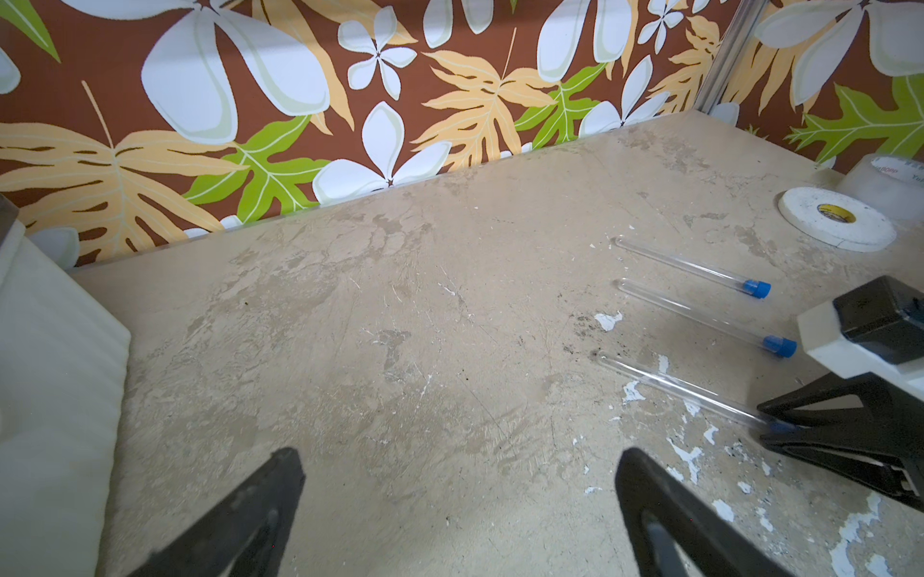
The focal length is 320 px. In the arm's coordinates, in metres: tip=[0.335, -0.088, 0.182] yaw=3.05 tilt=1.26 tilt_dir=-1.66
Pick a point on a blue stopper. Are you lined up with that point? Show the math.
Blue stopper: at (755, 287)
Spot straight below the gripper: (461, 559)
Offset right in the picture ≈ 0.323 m
Offset up in the picture ≈ 0.216 m
Picture right, in the arm's axes = (cos(yaw), sin(yaw)) = (cos(3.05), sin(3.05)) = (-0.996, 0.091)
Picture up, in the arm's axes = (-sin(yaw), cos(yaw)) = (-0.091, -0.996)
Move = offset right · picture right + offset up · picture up = 0.323 · (-0.996, 0.091) + 0.216 · (-0.091, -0.996) = (-0.341, -0.186) m
New position = tip + move = (0.335, -0.088) + (-0.341, -0.186) = (-0.006, -0.274) m
Length of the move = √((-0.341)² + (-0.186)²) = 0.388 m
Lined up (within 0.02 m)? 0.388 ≥ 0.02, so no
